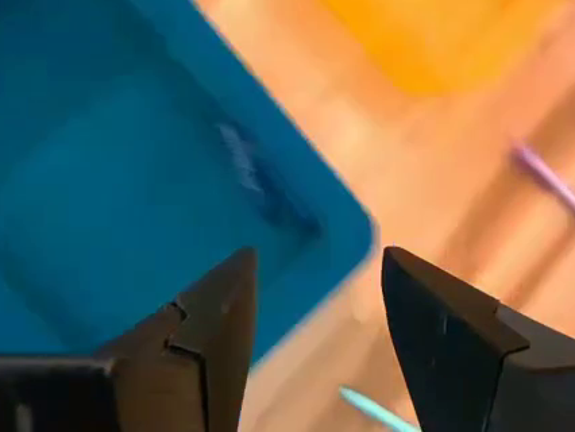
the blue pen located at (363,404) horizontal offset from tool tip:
1.6 inches right
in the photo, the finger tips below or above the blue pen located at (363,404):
above
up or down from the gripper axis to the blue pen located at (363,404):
down
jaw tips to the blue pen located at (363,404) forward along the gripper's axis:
5.2 inches
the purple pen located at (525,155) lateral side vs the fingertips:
right
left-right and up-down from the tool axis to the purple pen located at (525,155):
6.7 inches right and 1.2 inches down
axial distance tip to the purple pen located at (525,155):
8.8 inches
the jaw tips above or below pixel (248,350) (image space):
above
